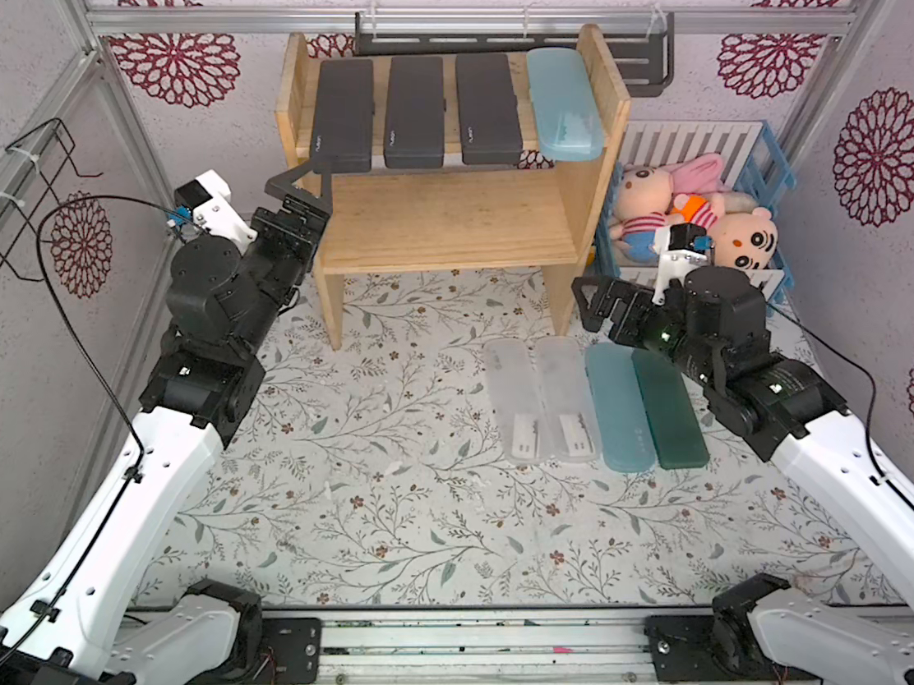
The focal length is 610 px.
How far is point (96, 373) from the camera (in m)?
0.451
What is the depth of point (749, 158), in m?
1.155
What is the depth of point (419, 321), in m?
1.082
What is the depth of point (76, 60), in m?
0.951
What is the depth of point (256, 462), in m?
0.917
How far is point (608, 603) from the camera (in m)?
0.797
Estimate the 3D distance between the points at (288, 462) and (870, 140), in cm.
102.8
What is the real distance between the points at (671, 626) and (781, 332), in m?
0.554
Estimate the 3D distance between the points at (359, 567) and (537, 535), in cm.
24.8
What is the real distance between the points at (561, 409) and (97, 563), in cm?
70.1
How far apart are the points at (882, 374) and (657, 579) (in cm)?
47.8
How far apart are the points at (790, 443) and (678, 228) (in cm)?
24.8
